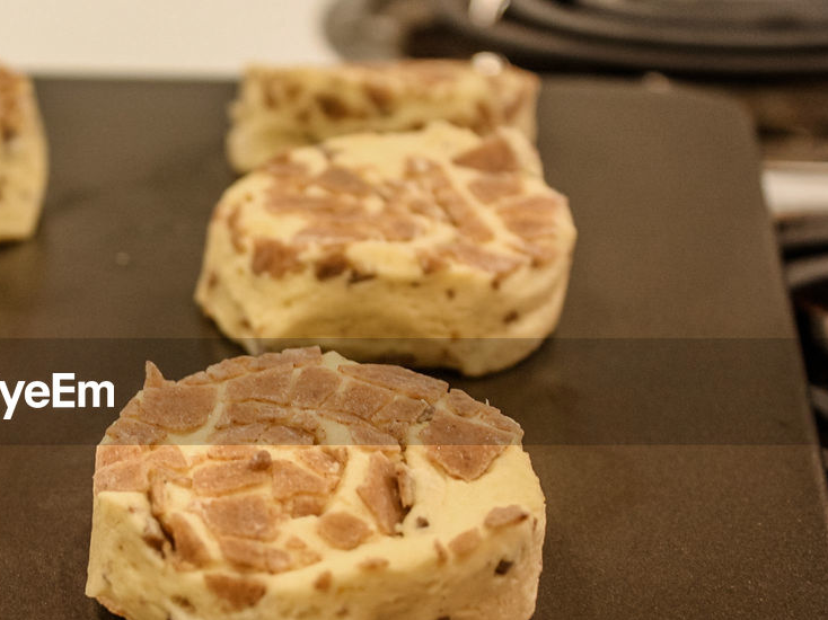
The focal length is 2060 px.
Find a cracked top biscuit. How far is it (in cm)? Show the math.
Location: (279, 476)
Edge pixels: (94, 481), (519, 427)
Size in the image = sqrt((519 - 94)^2 + (481 - 427)^2) = 428 px
Actual size: about 6.2 cm
Depth = focal length * actual size / size in the image = 2060 * 6.2 / 428 = 29.8 cm
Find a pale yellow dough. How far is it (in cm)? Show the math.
Location: (315, 517)
Edge pixels: (94, 508), (545, 531)
Size in the image = sqrt((545 - 94)^2 + (531 - 508)^2) = 452 px
Actual size: about 6.3 cm
Depth = focal length * actual size / size in the image = 2060 * 6.3 / 452 = 28.7 cm
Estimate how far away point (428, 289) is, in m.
0.342
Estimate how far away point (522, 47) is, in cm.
43.8
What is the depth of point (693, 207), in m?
0.399
